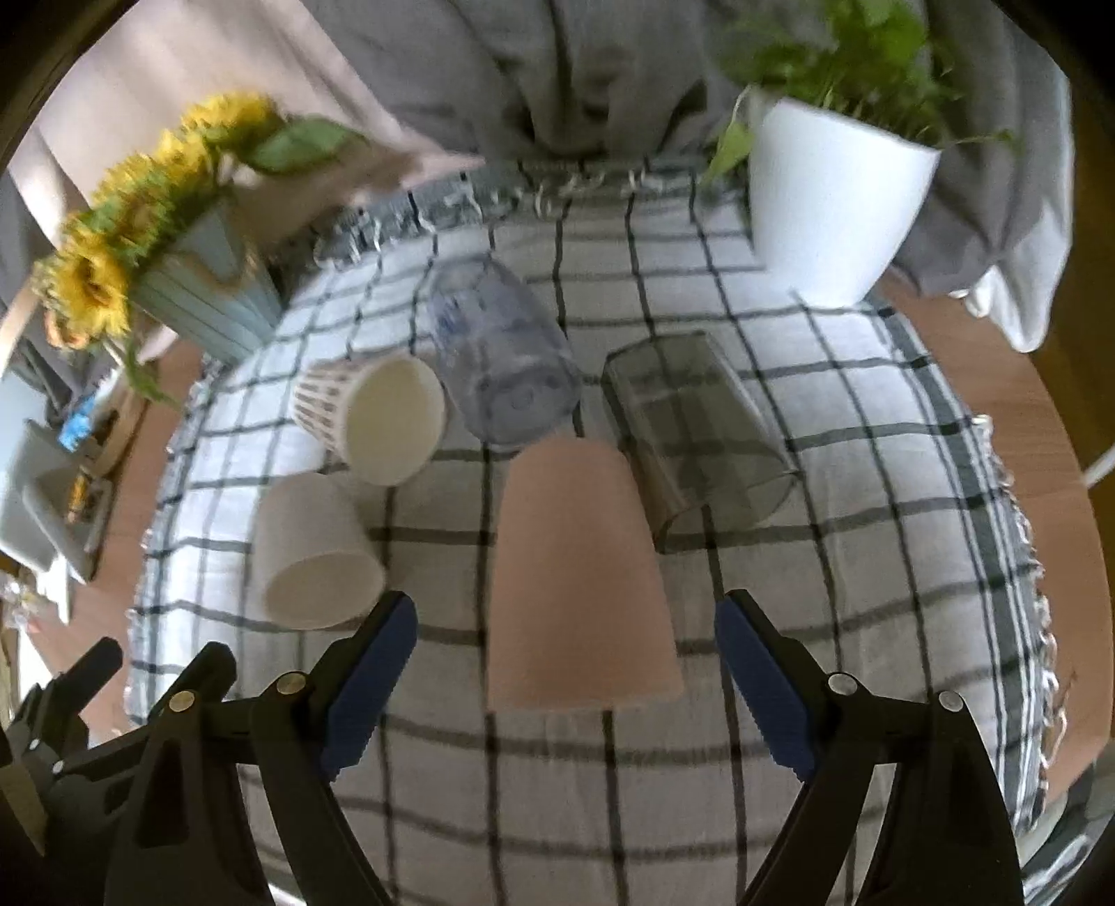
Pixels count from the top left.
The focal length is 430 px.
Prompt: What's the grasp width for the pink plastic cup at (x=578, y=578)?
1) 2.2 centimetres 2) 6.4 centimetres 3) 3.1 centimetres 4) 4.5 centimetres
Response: 2

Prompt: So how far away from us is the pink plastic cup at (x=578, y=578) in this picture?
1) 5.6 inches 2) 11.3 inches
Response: 1

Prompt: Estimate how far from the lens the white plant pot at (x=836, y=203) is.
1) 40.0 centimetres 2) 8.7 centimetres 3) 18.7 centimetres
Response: 3

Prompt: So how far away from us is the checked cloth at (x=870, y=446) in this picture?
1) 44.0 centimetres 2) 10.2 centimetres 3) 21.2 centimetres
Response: 3

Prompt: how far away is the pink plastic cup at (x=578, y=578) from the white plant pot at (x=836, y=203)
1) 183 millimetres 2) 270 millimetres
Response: 2

